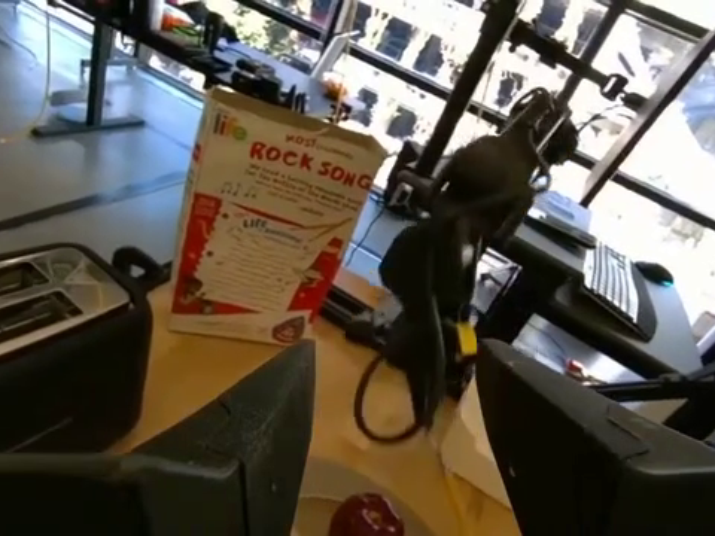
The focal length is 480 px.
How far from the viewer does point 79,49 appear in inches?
146.61

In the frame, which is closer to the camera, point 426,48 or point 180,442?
point 180,442

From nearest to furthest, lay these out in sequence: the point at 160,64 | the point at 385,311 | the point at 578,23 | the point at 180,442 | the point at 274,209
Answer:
the point at 180,442, the point at 274,209, the point at 385,311, the point at 578,23, the point at 160,64

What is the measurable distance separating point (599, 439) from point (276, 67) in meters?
2.702

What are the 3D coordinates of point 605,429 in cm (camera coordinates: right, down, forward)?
(3.3, 2.2, 6.5)

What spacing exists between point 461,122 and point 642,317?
24.62 inches

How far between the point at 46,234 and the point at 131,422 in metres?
1.947

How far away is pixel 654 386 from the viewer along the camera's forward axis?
645 mm

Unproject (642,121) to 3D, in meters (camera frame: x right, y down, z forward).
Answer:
(0.576, -0.296, 0.977)

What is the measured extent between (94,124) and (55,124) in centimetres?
24.4

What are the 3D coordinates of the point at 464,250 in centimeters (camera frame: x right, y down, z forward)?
(8.7, -1.4, 39.8)

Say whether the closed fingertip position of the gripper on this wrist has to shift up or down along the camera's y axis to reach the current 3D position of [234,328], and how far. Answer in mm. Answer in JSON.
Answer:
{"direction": "down", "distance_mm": 65}

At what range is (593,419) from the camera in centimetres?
6.8

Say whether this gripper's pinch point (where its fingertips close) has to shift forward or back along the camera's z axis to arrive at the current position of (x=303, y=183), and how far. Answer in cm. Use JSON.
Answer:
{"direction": "forward", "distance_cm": 46.1}

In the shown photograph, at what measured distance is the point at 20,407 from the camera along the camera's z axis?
348mm

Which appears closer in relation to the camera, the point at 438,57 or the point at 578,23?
the point at 578,23

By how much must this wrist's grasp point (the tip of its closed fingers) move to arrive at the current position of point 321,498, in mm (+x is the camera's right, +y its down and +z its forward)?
(-50, 241, 432)

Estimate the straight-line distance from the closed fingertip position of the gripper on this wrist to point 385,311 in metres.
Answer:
0.772

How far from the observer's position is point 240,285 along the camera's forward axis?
64.2 centimetres

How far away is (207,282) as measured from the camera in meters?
0.628

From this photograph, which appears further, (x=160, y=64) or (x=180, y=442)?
(x=160, y=64)

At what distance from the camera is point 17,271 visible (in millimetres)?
408

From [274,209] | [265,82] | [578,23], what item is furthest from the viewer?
[578,23]

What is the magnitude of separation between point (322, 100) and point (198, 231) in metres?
1.981

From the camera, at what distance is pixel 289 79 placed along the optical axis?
7.791 feet

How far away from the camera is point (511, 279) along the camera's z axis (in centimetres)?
109.2

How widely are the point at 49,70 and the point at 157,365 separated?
12.185 ft
